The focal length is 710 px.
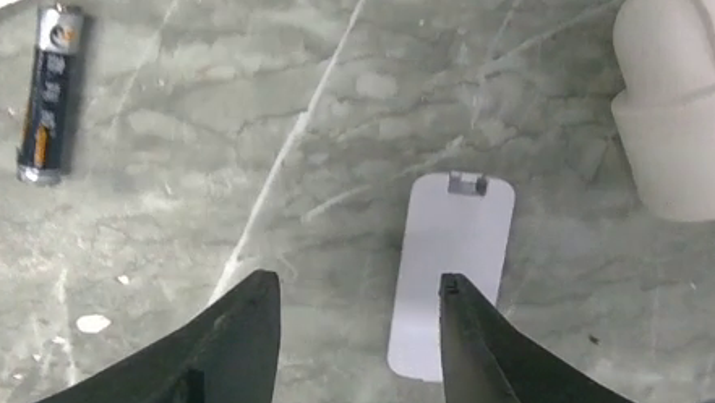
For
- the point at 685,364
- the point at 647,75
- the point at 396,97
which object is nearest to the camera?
the point at 647,75

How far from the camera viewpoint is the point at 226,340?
0.335 feet

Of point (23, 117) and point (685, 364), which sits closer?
point (23, 117)

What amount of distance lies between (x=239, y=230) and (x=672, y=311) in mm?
125

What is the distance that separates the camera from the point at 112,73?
173mm

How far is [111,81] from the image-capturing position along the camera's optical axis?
174mm

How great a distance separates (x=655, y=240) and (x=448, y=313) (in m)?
0.100

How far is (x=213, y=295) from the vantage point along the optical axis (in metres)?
0.190

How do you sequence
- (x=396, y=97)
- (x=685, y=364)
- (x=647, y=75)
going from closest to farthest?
1. (x=647, y=75)
2. (x=396, y=97)
3. (x=685, y=364)

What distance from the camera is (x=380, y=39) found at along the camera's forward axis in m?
0.175

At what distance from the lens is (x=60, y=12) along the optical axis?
0.161 metres

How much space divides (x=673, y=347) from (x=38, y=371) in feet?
0.589

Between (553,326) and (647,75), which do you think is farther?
(553,326)

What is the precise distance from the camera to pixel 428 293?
192 mm

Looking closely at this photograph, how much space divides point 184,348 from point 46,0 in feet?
0.355

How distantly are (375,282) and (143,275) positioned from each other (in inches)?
2.42

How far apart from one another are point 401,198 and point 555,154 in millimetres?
43

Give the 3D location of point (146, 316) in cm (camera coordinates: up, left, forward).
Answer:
(-3.1, 5.6, 19.1)

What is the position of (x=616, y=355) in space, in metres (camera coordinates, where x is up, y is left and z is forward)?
(-0.045, -0.076, 0.202)

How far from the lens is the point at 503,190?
0.179 meters

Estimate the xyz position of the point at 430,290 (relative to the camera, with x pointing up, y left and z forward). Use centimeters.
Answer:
(-2.4, -2.0, 19.1)

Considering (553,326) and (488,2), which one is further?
(553,326)

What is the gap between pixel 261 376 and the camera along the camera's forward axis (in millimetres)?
126
